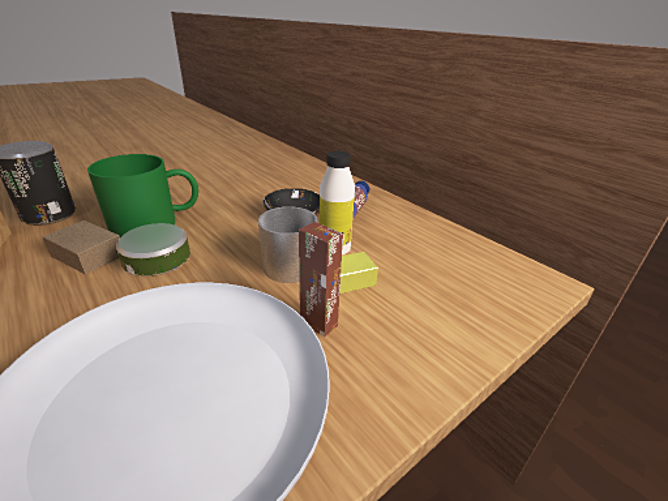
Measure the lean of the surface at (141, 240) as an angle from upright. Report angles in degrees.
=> 90
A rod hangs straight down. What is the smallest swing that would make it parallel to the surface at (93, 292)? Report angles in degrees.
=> 90
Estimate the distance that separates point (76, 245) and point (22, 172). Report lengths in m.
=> 0.16
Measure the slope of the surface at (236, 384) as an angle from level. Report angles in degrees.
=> 0
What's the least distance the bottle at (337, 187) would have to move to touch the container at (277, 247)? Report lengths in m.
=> 0.02
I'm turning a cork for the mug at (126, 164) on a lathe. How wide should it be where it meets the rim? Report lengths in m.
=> 0.09
